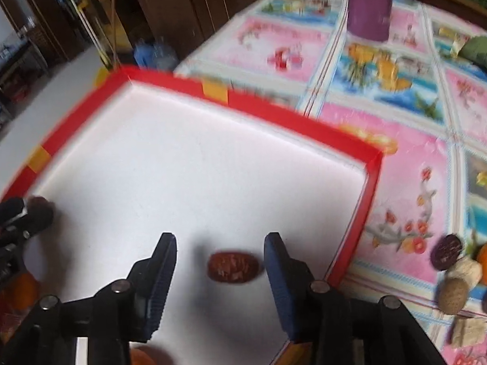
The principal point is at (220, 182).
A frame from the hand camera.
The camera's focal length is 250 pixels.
Q: Report x, y, z in metres for the wrinkled red date, relative to the camera, with axes x forward, y right, z down.
A: 0.129, 0.006, 0.048
